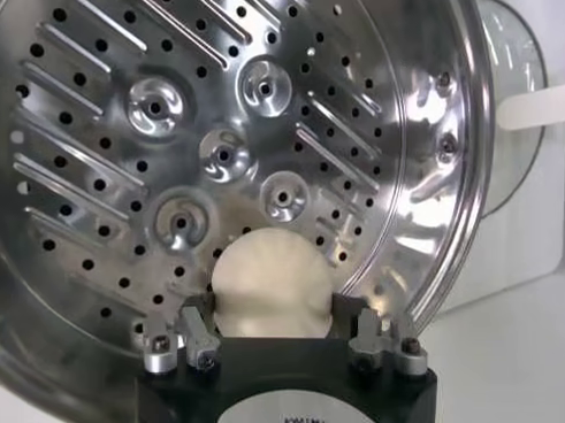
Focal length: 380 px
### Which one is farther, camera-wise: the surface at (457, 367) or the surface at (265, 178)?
The surface at (457, 367).

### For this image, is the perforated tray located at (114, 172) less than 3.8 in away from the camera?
No.

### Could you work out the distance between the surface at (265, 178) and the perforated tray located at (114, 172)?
3.8 in.

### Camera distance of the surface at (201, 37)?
8.8 in.

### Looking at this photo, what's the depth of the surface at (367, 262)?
11.6 in.

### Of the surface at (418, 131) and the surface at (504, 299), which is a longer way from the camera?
The surface at (504, 299).

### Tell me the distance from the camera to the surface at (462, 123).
9.6 in.

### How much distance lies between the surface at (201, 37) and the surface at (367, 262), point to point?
7.7 in.

